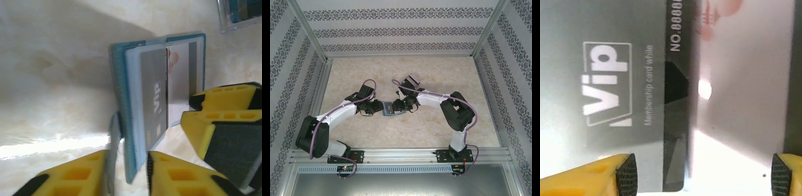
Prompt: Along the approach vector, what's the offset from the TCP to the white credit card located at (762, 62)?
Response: About 1.3 cm.

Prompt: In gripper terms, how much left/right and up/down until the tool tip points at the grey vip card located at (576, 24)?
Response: Left 4.2 cm, then up 4.1 cm.

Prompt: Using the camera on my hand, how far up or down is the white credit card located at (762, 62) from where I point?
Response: Up 3.1 cm.

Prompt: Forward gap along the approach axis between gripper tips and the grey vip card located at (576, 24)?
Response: About 2.2 cm.

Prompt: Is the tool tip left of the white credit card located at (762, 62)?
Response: Yes.

